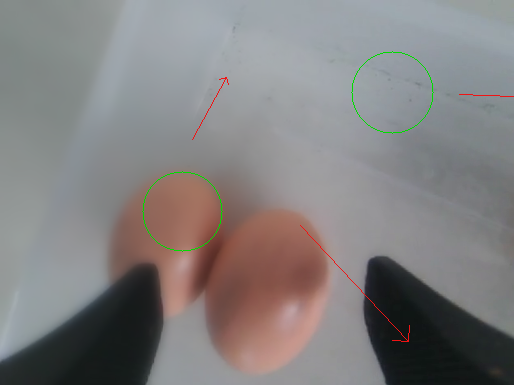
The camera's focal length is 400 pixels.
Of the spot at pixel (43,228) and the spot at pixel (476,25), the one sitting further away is the spot at pixel (43,228).
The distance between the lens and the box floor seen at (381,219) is 0.159 m.
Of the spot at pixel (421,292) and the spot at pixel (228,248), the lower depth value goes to the spot at pixel (421,292).
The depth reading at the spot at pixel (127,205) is 0.147 m.
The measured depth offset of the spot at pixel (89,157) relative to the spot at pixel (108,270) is 0.044 m.
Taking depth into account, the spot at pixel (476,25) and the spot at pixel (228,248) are 0.121 m apart.
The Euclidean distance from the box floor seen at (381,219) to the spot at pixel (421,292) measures 0.067 m.
